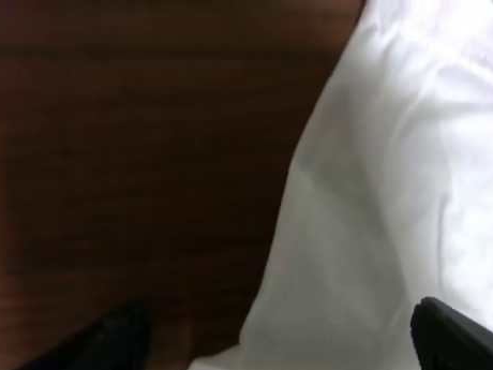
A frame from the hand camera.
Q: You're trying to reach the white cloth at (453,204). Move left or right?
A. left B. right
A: B
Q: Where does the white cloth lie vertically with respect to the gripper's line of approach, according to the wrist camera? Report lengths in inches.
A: 0.7in up.
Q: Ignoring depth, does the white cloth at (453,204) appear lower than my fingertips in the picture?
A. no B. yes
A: A
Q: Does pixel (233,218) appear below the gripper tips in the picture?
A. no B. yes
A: A
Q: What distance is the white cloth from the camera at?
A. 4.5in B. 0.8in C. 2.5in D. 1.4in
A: A
